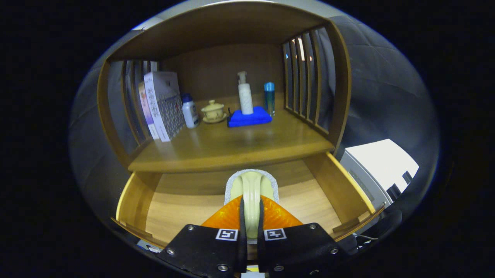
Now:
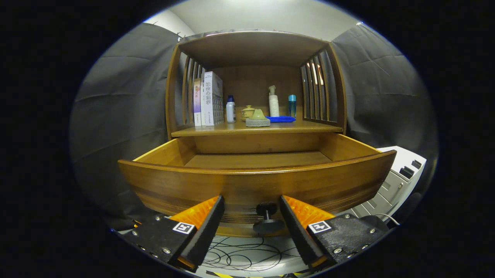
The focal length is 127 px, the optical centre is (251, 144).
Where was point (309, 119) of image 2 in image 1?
[292, 111]
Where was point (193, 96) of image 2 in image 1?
[140, 106]
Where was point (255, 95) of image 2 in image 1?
[221, 83]
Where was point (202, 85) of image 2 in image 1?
[146, 92]
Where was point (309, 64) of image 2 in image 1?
[295, 41]
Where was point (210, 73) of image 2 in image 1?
[150, 75]
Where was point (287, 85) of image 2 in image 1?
[264, 66]
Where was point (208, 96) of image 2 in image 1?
[153, 107]
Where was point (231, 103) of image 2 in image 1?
[188, 104]
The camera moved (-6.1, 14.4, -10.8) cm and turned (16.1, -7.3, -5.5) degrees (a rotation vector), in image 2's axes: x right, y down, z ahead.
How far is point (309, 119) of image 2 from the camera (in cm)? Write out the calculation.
In image 1: (292, 111)
Lens distortion: too large to triangulate
Depth by eye ≈ 54.2 cm
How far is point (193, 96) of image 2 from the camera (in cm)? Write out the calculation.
In image 1: (140, 106)
Lens distortion: too large to triangulate
Depth by eye ≈ 45.5 cm
